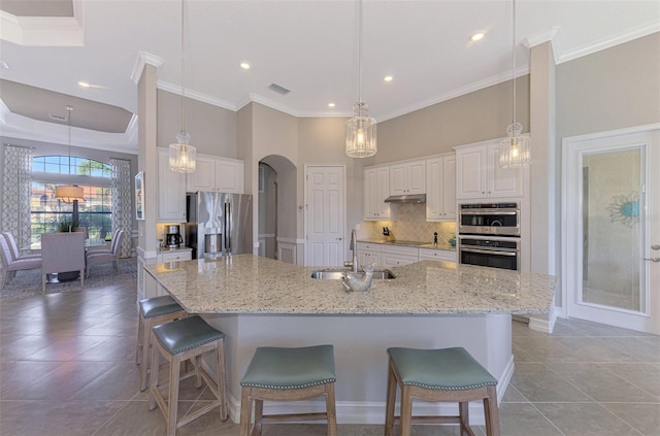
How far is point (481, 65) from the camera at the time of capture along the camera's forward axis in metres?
3.50

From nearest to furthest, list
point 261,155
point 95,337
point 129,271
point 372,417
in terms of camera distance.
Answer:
point 372,417 < point 95,337 < point 261,155 < point 129,271

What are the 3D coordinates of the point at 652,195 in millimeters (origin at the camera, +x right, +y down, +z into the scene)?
(3523, -248, 2939)

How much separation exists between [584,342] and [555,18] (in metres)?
3.34

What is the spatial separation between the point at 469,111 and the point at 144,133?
4545 millimetres

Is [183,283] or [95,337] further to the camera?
[95,337]

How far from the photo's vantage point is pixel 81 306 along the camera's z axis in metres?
3.99

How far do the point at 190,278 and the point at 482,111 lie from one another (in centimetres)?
428

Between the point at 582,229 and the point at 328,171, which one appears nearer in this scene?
the point at 582,229

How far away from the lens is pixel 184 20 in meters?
2.70

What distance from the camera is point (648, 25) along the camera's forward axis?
2.79m

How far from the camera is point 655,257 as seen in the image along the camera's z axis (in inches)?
115

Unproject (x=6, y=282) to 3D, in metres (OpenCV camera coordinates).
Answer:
(-6.10, 1.23, 5.07)

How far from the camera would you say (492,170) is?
350 cm

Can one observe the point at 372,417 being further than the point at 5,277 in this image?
No

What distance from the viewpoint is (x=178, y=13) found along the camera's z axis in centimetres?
263

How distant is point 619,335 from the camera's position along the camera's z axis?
2949 mm

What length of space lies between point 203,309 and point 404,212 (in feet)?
14.0

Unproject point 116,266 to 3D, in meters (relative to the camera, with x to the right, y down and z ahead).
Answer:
(-4.96, 1.12, 6.23)

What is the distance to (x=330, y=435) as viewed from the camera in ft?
4.22

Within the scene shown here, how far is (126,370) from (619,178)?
553 cm

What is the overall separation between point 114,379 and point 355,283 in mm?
2254

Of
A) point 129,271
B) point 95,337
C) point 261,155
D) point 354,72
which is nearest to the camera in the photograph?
point 95,337
